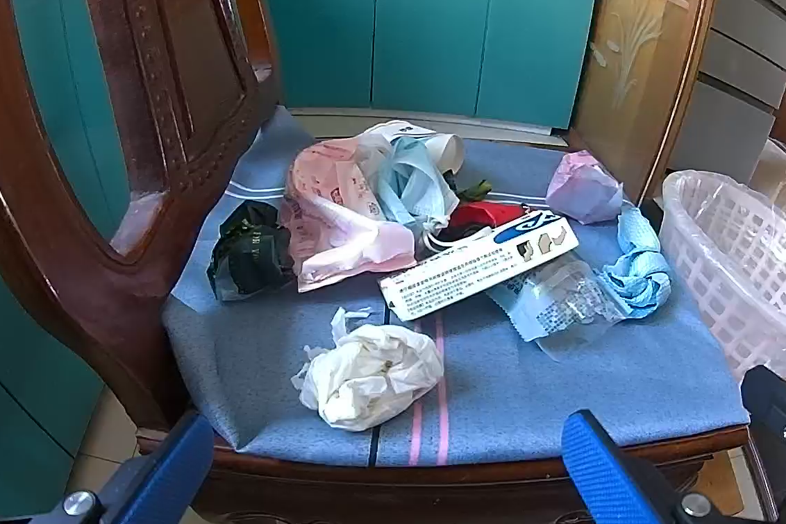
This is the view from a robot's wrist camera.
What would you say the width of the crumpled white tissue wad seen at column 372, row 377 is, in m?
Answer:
0.062 m
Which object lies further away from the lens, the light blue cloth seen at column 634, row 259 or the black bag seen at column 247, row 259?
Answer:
the light blue cloth
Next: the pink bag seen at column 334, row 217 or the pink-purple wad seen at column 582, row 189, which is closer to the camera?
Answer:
the pink bag
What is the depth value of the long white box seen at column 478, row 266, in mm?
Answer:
268 mm
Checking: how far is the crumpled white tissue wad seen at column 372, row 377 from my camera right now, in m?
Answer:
0.207 m
